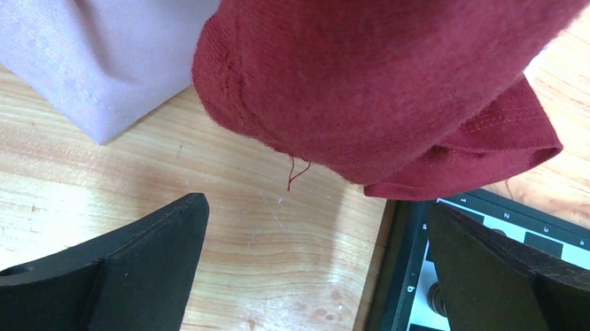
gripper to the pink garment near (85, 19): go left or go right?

Left.

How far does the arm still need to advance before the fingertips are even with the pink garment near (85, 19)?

Approximately 50mm.

